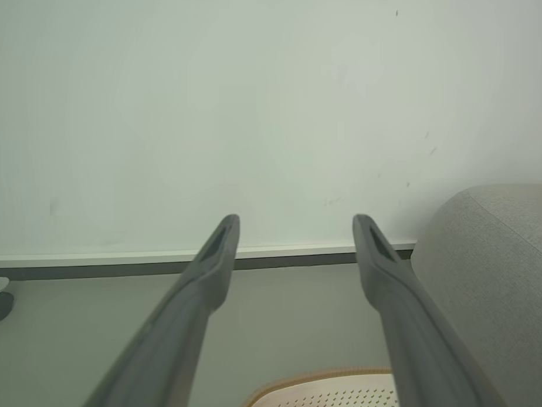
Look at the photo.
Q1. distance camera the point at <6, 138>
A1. Roughly 50.7 cm

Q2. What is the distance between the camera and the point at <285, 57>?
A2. Roughly 49.6 cm

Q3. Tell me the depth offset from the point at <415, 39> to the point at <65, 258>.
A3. Roughly 14.2 cm

